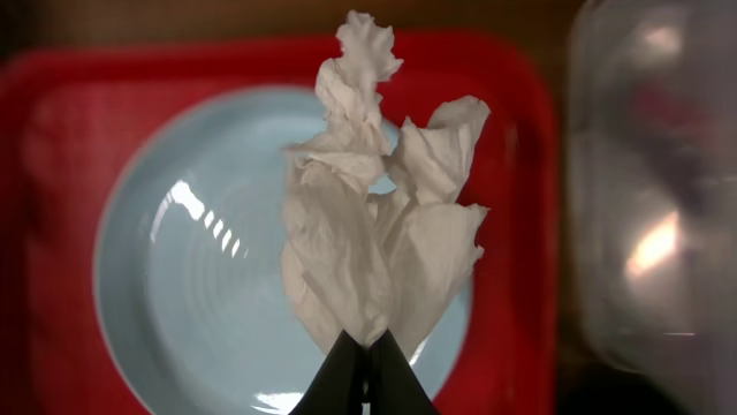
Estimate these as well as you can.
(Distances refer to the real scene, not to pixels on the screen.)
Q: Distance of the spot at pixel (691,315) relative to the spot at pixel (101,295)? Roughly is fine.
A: About 11 inches.
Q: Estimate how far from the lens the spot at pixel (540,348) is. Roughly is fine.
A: The depth is 7 inches.
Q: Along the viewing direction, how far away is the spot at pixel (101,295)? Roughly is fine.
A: I'd say 7 inches.
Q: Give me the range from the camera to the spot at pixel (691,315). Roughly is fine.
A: Depth: 7 inches.
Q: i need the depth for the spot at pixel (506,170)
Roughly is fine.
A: It's about 7 inches away.
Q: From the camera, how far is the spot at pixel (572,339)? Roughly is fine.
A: Estimated at 7 inches.
